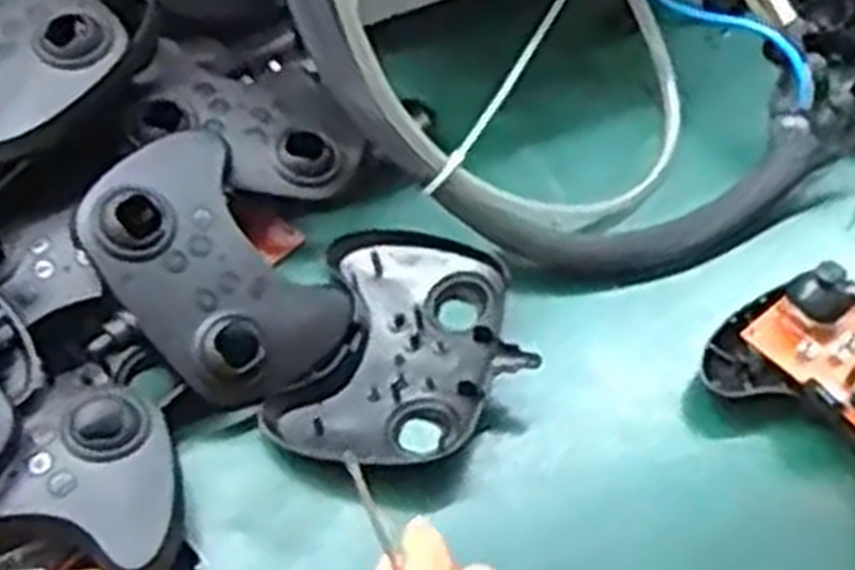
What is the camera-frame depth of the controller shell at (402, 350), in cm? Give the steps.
Edges: (262, 427), (499, 263)
Real span across the view ≈ 12.6 cm
Span in pixels = √((499 − 262)² + (427 − 263)²) = 288 px
Focal length ≈ 1190 px
Distance from the camera = focal length × real span / span in pixels = 1190 × 12.6 / 288 = 52.1 cm
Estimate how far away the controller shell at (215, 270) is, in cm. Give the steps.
Edges: (123, 159), (305, 385)
Real span across the view ≈ 12.4 cm
Span in pixels = √((305 − 123)² + (385 − 159)²) = 290 px
Distance from the camera = focal length × real span / span in pixels = 1190 × 12.4 / 290 = 50.9 cm
